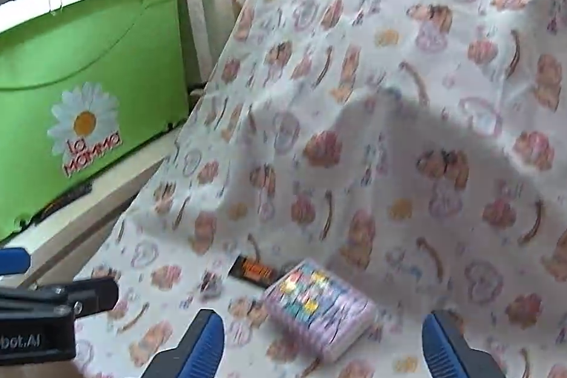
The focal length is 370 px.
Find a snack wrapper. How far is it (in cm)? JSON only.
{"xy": [253, 272], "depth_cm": 33.0}
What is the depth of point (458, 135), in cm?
23.1
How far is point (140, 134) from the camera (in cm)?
50.5
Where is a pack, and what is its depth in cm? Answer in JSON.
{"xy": [322, 317], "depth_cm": 25.9}
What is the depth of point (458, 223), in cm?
26.3
